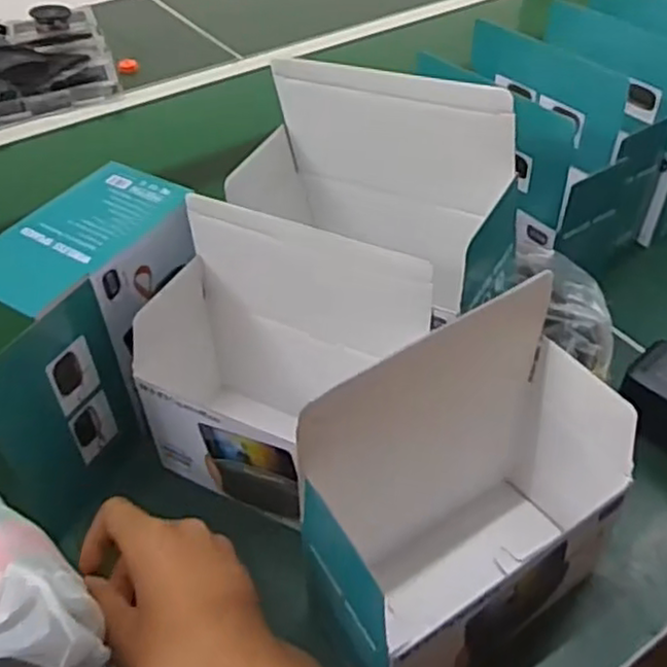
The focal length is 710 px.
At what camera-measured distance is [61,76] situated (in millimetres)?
1007

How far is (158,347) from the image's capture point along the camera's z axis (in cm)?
47.6

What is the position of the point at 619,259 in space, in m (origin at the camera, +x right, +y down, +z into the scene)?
(0.287, -0.076, 0.724)

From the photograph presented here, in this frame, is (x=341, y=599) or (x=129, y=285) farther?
(x=129, y=285)

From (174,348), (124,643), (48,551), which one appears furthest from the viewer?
(174,348)

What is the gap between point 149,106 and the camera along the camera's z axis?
1050 mm

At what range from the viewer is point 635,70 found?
0.65m

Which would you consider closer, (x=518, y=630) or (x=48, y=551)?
(x=48, y=551)

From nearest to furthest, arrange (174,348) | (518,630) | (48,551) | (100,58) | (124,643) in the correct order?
(48,551)
(124,643)
(518,630)
(174,348)
(100,58)

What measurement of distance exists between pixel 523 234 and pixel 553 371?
19.1 cm

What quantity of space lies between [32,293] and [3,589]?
7.60 inches

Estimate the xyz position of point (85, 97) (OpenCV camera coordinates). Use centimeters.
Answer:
(-35.8, -34.1, 98.9)

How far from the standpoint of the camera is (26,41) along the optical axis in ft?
3.72

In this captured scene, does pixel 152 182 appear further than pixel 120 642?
Yes

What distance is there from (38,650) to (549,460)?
315mm

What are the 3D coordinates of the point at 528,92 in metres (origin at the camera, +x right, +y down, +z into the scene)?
(0.176, -0.220, 0.635)

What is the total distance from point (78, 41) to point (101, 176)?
2.452ft

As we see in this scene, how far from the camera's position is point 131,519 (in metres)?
0.40

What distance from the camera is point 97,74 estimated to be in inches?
40.97

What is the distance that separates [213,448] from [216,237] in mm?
142

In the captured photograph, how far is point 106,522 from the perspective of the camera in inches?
16.29

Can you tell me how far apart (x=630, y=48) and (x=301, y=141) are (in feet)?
1.19

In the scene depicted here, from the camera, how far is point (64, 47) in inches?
43.86
